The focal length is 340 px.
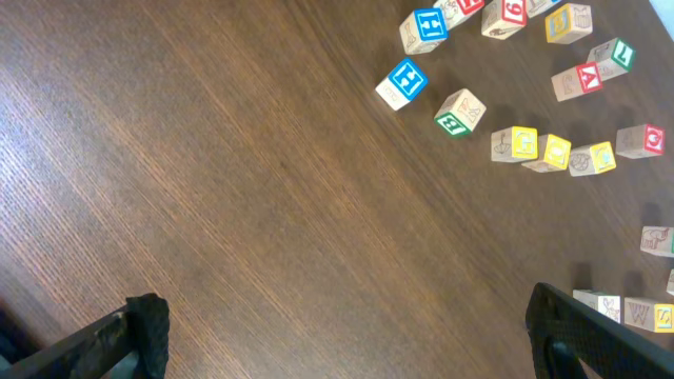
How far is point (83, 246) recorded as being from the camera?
0.844ft

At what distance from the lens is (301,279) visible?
0.300m

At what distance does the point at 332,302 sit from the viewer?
1.003ft

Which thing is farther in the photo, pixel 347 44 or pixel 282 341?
pixel 347 44

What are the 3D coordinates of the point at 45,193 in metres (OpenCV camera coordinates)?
(-0.218, 0.002, 0.253)

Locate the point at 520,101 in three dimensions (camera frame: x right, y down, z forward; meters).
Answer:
(0.203, -0.098, 0.376)

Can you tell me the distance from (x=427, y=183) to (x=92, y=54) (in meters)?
0.308

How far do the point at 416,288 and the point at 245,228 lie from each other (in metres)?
0.170

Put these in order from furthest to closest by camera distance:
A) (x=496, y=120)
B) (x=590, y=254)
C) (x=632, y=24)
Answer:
1. (x=632, y=24)
2. (x=590, y=254)
3. (x=496, y=120)

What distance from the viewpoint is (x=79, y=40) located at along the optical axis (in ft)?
0.870

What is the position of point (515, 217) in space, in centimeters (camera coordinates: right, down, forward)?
(19.0, 2.9, 36.4)

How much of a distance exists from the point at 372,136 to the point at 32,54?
278 mm

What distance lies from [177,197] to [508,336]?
0.349 m

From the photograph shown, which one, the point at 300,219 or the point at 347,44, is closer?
the point at 300,219

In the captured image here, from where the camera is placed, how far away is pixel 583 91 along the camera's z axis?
0.362 metres

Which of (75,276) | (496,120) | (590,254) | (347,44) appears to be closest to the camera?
(75,276)

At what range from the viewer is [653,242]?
39.9 cm

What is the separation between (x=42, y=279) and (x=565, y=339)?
0.321 m

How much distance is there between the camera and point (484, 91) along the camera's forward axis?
36.4 centimetres

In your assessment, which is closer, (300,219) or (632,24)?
(300,219)

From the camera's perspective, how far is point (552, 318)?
82mm

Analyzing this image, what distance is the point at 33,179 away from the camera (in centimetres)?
25.1

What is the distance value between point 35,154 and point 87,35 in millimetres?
101
